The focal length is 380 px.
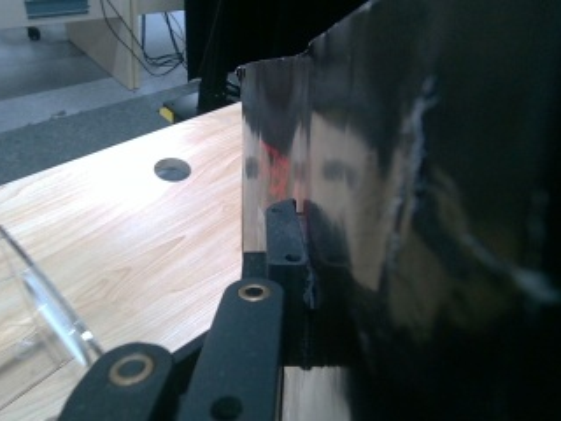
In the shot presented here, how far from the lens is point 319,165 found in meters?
0.091

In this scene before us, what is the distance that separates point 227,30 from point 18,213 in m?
1.239

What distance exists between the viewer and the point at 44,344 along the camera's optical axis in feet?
1.049

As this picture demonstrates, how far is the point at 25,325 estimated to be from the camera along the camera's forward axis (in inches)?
12.92

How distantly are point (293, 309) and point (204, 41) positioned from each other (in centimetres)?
158.8

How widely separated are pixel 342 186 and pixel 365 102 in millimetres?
18

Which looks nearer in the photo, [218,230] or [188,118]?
[218,230]

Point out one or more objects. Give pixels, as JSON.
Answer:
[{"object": "glossy cover", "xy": [386, 220]}]

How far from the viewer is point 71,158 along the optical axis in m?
1.303

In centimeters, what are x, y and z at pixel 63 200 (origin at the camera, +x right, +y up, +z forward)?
(-25.4, 1.1, 43.6)

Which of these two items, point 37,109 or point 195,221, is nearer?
point 195,221

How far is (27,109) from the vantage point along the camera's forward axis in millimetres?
1424

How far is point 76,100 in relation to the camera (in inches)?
60.36

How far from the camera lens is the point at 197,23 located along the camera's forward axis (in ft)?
4.719

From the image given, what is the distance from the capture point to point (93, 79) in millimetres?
1673

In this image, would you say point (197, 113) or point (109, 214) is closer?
point (109, 214)

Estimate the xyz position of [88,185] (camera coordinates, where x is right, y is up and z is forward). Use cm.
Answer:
(-23.8, 3.2, 46.2)

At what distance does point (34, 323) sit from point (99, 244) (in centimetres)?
10.1
